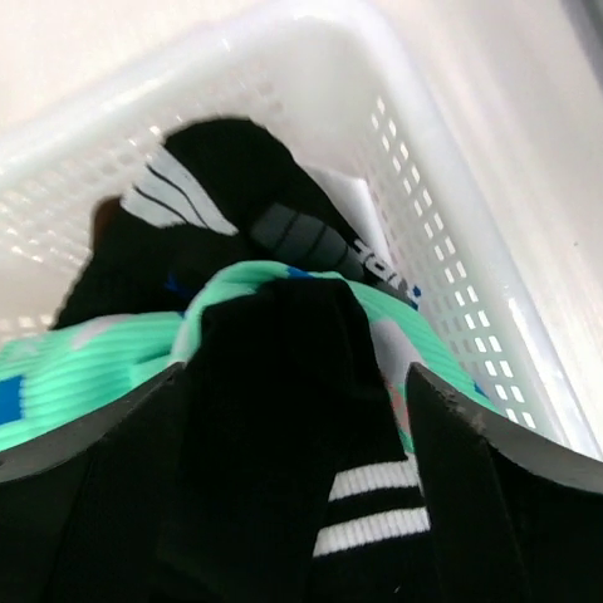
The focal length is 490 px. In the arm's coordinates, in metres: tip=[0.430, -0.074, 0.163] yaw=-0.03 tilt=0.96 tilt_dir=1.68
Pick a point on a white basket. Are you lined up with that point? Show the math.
White basket: pixel (320, 72)
Spot straight below the gripper: (310, 368)
Gap right in the image ≈ 0.001 m
Gap up in the image ≈ 0.119 m
Image right, in the arm's axes = (cos(yaw), sin(yaw)) = (cos(-0.03), sin(-0.03)) = (1.000, -0.030)
Image up, in the arm's axes = (-sin(yaw), cos(yaw)) = (0.030, 1.000)
Move = gap right * image right + gap up * image up = 0.001 * (1.000, -0.030) + 0.119 * (0.030, 1.000) = (0.005, 0.119) m
New position = tip + move = (0.430, -0.074) + (0.005, 0.119) = (0.435, 0.045) m
Length of the move = sqrt(0.005^2 + 0.119^2) = 0.119 m
Lined up (within 0.02 m)? 0.119 >= 0.02, so no
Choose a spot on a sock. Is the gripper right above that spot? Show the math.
Sock: pixel (222, 197)
Spot straight below the gripper: (310, 368)
Gap right in the image ≈ -0.045 m
Gap up in the image ≈ 0.074 m
Image right, in the arm's axes = (cos(yaw), sin(yaw)) = (cos(-0.03), sin(-0.03)) = (1.000, -0.030)
Image up, in the arm's axes = (-sin(yaw), cos(yaw)) = (0.030, 1.000)
Move = gap right * image right + gap up * image up = -0.045 * (1.000, -0.030) + 0.074 * (0.030, 1.000) = (-0.043, 0.075) m
New position = tip + move = (0.430, -0.074) + (-0.043, 0.075) = (0.387, 0.001) m
Length of the move = sqrt((-0.043)^2 + 0.075^2) = 0.086 m
Lined up (within 0.02 m)? 0.086 >= 0.02, so no
